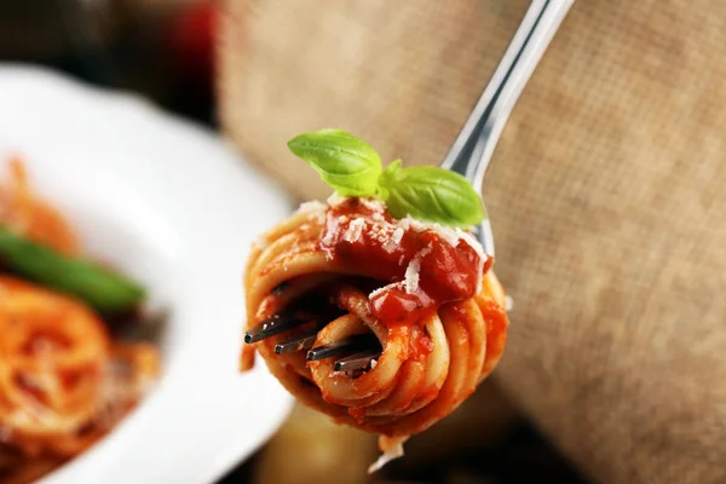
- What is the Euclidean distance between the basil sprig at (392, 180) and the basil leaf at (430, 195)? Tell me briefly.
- approx 1.0 centimetres
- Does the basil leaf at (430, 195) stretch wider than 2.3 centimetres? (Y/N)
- N
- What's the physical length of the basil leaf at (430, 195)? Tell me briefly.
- around 2.1 centimetres
